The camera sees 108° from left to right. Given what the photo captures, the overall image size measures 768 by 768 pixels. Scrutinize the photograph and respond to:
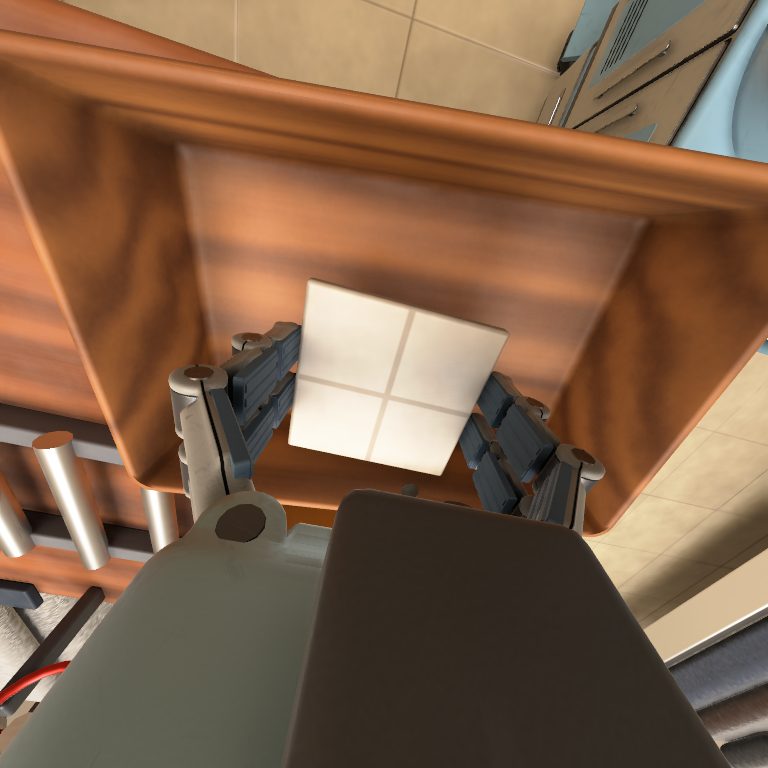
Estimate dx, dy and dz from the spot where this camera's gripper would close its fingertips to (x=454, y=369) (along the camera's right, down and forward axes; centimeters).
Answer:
(3.5, -1.3, -0.6)

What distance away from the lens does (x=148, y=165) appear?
13.6cm

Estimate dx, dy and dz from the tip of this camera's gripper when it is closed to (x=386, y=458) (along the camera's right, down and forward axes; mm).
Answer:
(0, 41, 24)

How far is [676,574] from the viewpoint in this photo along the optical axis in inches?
66.03

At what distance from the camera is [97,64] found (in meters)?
0.077

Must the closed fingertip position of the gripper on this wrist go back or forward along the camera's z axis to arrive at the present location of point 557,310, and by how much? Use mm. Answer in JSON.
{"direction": "forward", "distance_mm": 39}

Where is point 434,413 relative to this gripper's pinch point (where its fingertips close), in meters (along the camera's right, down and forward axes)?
(0.027, 0.011, 0.007)

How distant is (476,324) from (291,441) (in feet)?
0.407

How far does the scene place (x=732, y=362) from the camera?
11.6 centimetres

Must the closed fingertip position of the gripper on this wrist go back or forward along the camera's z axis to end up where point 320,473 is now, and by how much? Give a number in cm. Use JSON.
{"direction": "forward", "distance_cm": 3.0}

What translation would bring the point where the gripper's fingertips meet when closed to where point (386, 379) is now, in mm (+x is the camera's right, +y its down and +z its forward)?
(0, -8, -2)

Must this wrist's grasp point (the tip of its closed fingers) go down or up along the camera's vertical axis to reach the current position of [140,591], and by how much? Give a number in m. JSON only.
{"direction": "down", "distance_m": 0.021}

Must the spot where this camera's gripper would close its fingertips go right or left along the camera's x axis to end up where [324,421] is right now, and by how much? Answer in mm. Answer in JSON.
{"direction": "left", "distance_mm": 36}

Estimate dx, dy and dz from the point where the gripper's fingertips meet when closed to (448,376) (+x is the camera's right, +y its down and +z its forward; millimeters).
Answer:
(32, -10, -4)

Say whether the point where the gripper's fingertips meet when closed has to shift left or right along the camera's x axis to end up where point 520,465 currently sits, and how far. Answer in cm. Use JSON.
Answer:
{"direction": "right", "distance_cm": 5.1}

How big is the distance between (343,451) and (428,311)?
98 mm

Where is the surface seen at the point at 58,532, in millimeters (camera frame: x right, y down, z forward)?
(-345, 157, 294)

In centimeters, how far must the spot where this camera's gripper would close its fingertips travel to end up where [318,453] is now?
7.9

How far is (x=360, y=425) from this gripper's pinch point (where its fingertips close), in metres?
0.027

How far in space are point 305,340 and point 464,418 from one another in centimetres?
9.6
